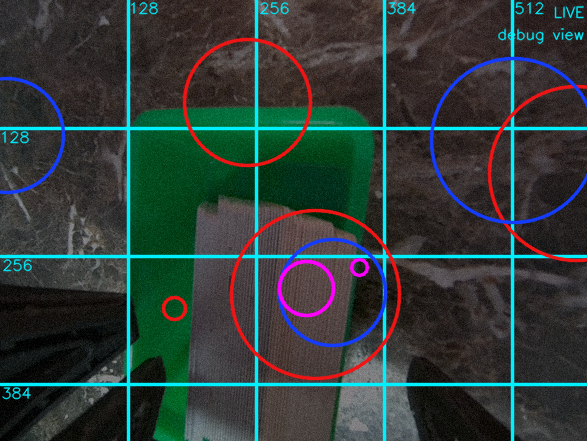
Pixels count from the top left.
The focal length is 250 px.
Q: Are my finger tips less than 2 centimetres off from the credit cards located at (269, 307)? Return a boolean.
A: False
